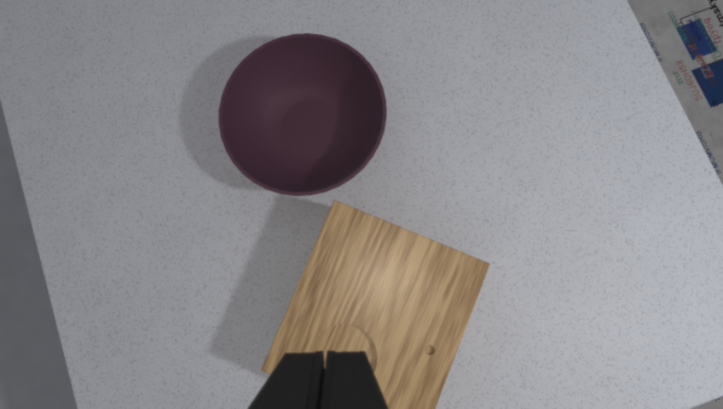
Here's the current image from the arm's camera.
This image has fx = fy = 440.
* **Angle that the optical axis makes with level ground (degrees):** 81°
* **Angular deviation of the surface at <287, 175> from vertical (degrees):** 42°
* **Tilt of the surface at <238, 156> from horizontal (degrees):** 69°
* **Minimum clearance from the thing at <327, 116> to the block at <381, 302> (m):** 0.01 m
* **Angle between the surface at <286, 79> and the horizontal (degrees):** 47°
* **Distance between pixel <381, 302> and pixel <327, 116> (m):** 0.18 m
